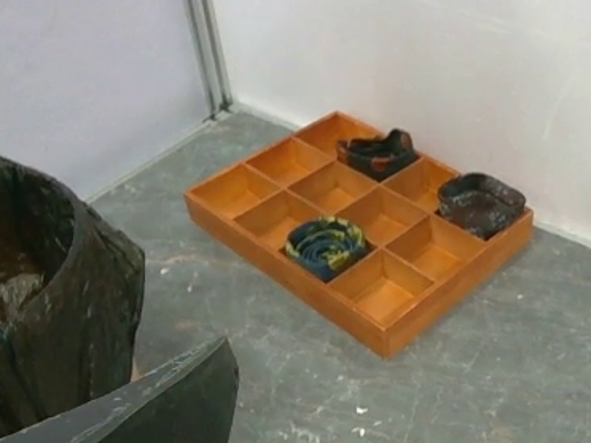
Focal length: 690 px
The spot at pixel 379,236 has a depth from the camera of 85.3 centimeters.
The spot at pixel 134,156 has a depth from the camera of 106.3 centimeters.
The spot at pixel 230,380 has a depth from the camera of 15.2 centimeters.
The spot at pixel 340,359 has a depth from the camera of 71.9 centimeters.
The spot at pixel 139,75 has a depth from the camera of 107.2 centimeters.
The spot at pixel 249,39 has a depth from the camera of 107.6 centimeters.
